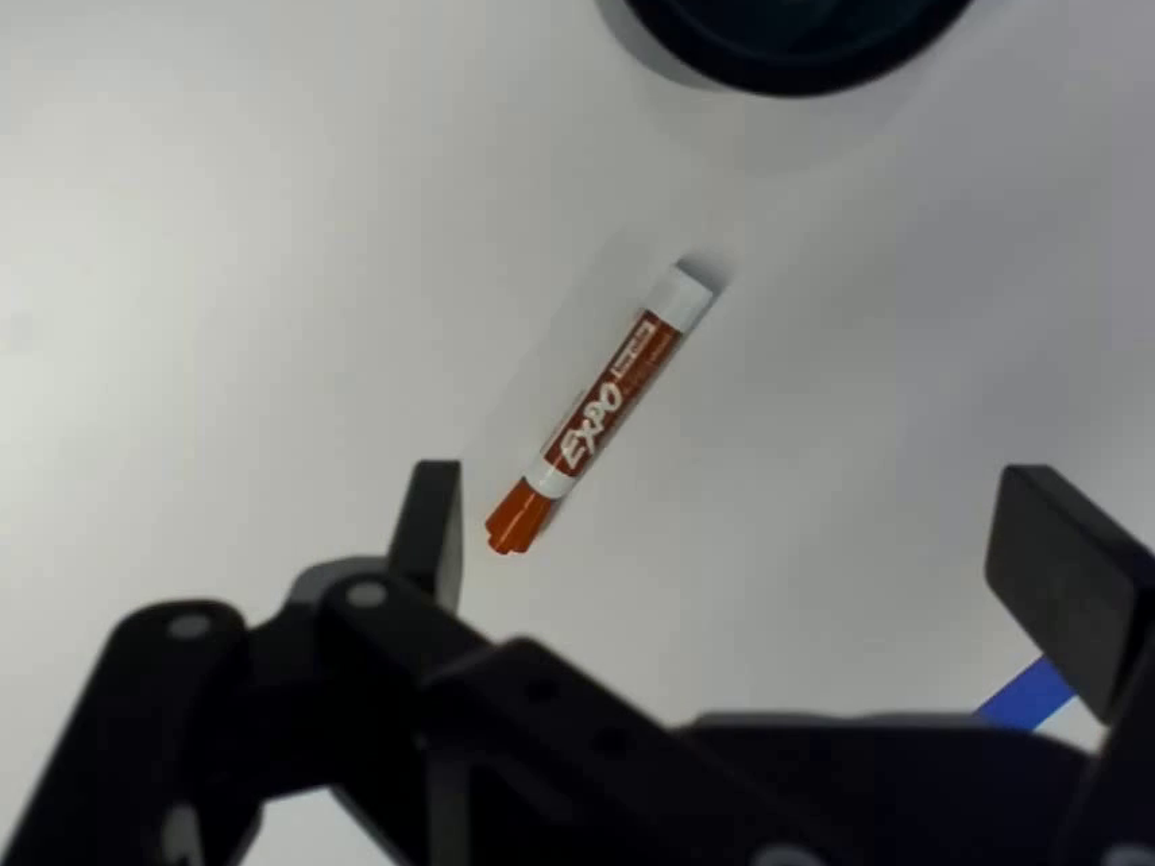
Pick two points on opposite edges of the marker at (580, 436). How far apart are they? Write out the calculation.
Physical span ≈ 12.4 cm
Edge pixels: (498, 552), (694, 278)
Span in the image = √((694 - 498)² + (552 - 278)²) = 337 px
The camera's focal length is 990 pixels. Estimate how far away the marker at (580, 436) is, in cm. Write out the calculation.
Distance = focal length · physical span / span in the image = 990 · 12.4 / 337 = 36.4 cm
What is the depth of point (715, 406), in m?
0.363
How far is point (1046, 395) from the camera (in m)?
0.364
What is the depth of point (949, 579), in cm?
38.1
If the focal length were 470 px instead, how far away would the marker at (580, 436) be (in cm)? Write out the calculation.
Distance = focal length · physical span / span in the image = 470 · 12.4 / 337 = 17.3 cm
